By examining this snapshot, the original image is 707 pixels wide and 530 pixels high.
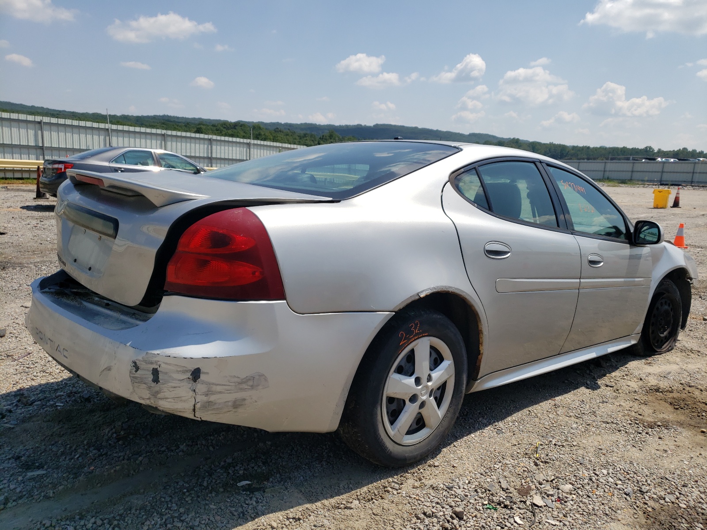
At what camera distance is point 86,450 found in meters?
2.53

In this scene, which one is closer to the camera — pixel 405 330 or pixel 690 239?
pixel 405 330

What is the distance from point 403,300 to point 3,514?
176 cm

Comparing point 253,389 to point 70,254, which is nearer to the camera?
point 253,389

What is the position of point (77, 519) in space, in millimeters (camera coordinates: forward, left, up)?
(2047, 1049, -968)

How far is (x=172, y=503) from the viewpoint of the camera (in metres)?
2.18

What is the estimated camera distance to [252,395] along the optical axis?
1.98 meters

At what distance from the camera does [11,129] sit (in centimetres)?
2319

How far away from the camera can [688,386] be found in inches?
148

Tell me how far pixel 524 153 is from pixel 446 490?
2131 millimetres

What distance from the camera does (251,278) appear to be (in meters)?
1.95

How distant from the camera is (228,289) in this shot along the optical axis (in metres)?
1.95

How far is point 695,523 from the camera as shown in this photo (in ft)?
7.39

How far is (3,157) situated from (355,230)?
26.3m

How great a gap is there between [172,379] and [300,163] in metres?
1.61

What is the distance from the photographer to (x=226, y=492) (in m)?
2.27

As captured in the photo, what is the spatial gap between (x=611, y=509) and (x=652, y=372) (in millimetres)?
2059

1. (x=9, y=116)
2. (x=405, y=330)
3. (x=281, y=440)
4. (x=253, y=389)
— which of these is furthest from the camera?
(x=9, y=116)

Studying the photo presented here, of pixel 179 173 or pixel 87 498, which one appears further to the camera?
pixel 179 173

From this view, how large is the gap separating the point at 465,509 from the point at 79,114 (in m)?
71.0

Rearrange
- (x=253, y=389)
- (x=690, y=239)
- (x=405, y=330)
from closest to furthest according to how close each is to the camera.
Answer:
1. (x=253, y=389)
2. (x=405, y=330)
3. (x=690, y=239)

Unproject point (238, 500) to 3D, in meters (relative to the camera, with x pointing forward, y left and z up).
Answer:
(2.22, 0.48, -0.97)

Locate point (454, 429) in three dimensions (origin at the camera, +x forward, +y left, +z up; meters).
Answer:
(3.01, -0.56, -0.92)
